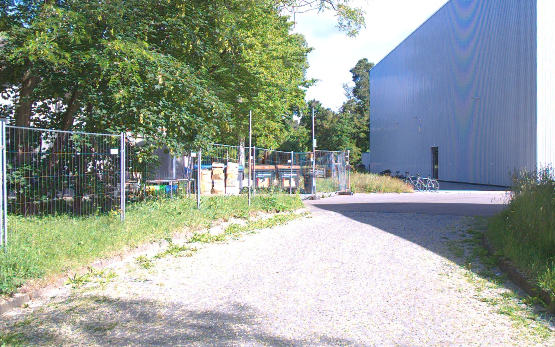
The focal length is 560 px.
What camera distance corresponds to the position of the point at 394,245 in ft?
33.8

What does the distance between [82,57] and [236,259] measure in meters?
6.38

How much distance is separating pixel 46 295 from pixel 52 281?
0.28 meters

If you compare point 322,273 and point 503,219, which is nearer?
point 322,273

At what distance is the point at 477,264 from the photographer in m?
8.95

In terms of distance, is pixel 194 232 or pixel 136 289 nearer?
pixel 136 289

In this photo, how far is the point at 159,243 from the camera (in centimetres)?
1081

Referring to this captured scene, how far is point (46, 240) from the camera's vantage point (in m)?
8.55

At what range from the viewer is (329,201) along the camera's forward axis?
23086 mm

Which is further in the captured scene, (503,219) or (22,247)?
(503,219)

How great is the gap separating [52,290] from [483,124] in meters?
36.9

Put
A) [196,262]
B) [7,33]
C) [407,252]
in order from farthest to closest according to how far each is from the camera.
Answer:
[7,33]
[407,252]
[196,262]

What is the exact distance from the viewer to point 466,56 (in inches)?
1669

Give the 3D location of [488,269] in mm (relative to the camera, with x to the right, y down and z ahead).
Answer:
(3219, 1387, 8538)

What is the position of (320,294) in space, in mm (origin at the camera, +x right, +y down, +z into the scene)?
(500, 1333, 6542)

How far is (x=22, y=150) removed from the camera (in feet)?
43.4

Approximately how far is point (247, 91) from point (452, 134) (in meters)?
22.4

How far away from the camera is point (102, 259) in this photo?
8.67 m

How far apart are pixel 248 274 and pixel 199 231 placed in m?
4.31

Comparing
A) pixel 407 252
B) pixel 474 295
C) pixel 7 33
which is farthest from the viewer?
pixel 7 33

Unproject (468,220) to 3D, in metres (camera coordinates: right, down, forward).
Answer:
(5.24, 1.23, 15.36)

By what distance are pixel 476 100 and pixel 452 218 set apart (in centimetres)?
2736

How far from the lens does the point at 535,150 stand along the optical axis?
3191 cm
